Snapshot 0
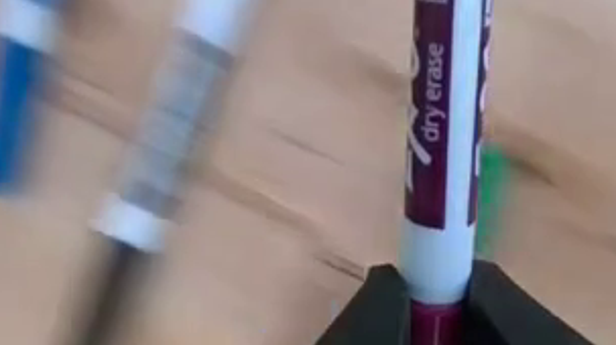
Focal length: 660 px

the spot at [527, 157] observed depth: 15.1 cm
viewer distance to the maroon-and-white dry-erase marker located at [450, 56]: 7.8 cm
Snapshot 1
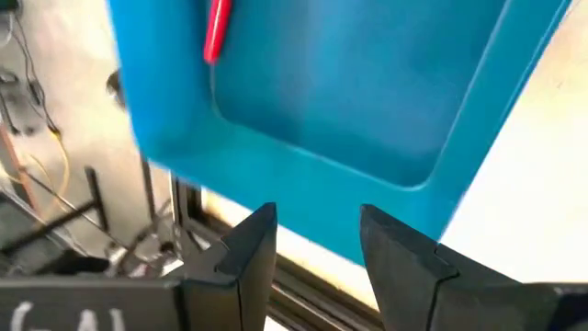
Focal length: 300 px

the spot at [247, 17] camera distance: 19.0 cm
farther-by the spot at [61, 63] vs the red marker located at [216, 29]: 145.6 cm
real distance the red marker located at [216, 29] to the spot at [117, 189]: 212.1 cm
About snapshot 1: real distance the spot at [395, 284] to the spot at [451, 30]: 12.2 cm
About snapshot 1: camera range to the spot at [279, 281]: 27.9 cm
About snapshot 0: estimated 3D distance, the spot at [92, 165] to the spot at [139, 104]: 2.5 cm
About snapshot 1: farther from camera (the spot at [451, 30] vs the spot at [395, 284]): the spot at [451, 30]
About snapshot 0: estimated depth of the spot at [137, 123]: 19.4 cm
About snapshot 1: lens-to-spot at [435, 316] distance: 6.1 cm
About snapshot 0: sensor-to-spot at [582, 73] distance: 14.5 cm
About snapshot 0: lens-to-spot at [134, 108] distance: 19.4 cm
